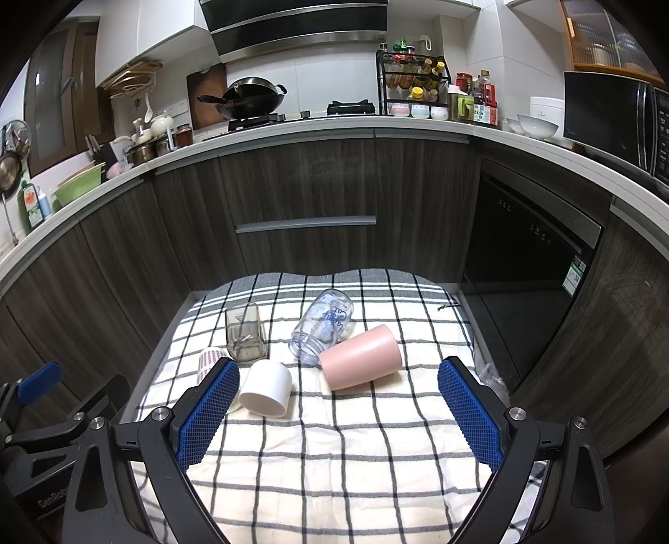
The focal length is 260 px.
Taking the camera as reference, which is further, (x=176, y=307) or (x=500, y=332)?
(x=176, y=307)

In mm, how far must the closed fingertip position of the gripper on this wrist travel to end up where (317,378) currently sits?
278

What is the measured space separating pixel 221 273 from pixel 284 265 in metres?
0.340

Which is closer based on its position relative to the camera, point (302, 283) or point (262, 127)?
point (302, 283)

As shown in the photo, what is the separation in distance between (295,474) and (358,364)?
172 millimetres

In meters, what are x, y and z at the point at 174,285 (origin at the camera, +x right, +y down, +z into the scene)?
(-0.826, -0.013, 1.117)

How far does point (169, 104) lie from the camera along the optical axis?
1.050 metres

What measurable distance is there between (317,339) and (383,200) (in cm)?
72.0

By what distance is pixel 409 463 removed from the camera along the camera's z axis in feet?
0.865

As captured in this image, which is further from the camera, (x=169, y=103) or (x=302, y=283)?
(x=169, y=103)

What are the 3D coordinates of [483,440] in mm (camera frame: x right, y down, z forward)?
(49, 51, 66)

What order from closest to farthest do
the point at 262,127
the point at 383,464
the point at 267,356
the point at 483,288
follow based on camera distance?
the point at 383,464
the point at 267,356
the point at 262,127
the point at 483,288

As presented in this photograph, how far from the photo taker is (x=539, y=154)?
41.4cm

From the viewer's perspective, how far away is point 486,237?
2.731 feet

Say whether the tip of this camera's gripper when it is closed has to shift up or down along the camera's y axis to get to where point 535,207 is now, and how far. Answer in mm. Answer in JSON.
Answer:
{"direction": "up", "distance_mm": 247}

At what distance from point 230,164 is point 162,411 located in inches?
39.82

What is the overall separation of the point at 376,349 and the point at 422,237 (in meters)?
0.801

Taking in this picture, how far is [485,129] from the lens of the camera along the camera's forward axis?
24.88 inches

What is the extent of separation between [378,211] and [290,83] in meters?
0.932

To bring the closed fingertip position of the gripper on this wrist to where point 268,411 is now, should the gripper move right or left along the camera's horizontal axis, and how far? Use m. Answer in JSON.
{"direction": "left", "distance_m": 0.098}

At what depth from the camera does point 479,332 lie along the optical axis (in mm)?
927

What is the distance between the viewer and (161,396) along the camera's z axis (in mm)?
348

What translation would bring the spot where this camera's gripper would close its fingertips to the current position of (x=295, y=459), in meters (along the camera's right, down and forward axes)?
(-0.056, 0.184, 0.149)

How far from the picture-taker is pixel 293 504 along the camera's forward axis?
22.7 centimetres

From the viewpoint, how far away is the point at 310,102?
3.778ft

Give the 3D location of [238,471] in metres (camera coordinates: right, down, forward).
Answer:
(-0.133, 0.242, 0.260)

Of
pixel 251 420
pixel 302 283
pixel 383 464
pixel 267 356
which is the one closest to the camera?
pixel 383 464
